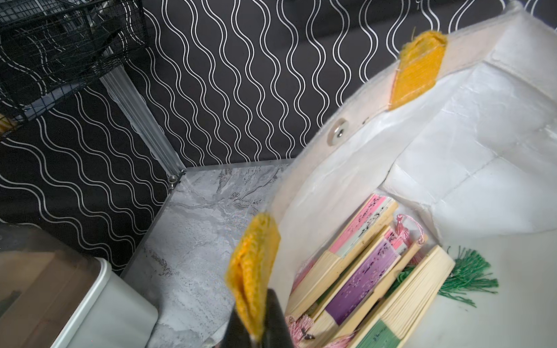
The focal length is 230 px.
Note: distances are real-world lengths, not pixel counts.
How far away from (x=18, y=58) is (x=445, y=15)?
602 mm

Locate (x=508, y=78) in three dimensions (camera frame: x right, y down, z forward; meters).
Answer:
(0.154, -0.060, 0.165)

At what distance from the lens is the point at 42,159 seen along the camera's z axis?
0.33 m

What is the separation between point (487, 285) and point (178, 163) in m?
0.62

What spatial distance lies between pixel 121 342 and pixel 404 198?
15.01 inches

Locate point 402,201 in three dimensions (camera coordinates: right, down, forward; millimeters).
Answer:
(151, 31, 290)

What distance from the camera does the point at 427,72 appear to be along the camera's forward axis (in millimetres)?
138

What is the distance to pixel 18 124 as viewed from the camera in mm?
203

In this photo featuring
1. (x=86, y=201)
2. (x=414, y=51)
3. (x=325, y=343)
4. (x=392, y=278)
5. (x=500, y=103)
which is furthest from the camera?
(x=86, y=201)

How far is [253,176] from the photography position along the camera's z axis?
1.638ft

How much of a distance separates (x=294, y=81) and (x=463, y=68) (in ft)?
0.98

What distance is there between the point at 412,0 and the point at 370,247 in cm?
32.5

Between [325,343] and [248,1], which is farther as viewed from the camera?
[248,1]

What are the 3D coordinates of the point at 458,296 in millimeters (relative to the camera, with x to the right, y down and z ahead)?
(204, 131, 275)

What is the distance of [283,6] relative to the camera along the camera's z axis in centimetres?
35.4

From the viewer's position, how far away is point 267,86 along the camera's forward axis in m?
0.44

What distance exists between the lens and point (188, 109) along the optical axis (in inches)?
19.53

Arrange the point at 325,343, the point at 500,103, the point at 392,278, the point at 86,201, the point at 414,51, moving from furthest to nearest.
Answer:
the point at 86,201
the point at 392,278
the point at 325,343
the point at 500,103
the point at 414,51

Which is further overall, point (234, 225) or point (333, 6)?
point (234, 225)

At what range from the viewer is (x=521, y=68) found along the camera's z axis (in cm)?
15.8

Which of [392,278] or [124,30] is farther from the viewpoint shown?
[124,30]

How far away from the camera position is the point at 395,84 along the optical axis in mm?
128

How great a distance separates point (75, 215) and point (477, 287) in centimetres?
59.8
